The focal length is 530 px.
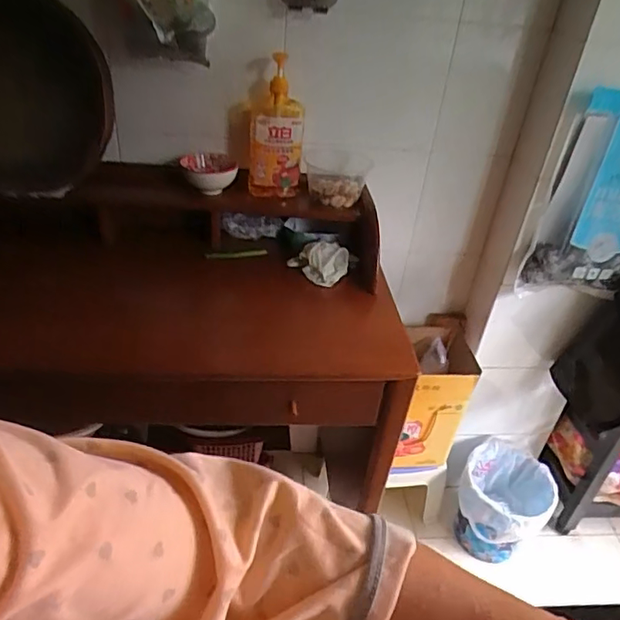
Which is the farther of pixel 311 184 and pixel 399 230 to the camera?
pixel 399 230

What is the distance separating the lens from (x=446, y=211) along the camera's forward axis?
4.247ft

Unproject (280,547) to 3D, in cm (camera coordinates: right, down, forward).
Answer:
(-1.5, 12.1, 26.7)

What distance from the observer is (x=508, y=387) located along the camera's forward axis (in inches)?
56.08

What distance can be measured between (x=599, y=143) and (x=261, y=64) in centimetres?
67.4

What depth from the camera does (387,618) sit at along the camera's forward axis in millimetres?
254

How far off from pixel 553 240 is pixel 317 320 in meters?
0.525

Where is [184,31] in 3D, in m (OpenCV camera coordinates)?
(-0.212, -0.471, 0.892)

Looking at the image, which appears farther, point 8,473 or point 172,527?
point 172,527

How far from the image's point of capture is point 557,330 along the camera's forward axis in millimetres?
1358

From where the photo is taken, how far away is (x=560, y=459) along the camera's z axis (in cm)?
145.7

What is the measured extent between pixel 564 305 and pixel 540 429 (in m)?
0.358

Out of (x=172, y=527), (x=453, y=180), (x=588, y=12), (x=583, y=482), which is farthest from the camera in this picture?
(x=583, y=482)

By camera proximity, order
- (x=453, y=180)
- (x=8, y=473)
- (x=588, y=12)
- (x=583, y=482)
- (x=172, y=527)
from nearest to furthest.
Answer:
(x=8, y=473)
(x=172, y=527)
(x=588, y=12)
(x=453, y=180)
(x=583, y=482)

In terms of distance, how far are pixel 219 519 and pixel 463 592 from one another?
4.96 inches

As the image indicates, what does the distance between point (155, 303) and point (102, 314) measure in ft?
0.330

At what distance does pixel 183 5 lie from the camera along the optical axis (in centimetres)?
85.5

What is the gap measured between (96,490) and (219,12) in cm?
87.0

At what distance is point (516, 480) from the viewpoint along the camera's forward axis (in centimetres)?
140.2

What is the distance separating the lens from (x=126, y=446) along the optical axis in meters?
0.269

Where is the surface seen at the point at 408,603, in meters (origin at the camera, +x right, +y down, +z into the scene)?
(0.048, 0.145, 0.260)

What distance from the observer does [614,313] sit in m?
1.208

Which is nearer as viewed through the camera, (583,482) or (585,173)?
(585,173)
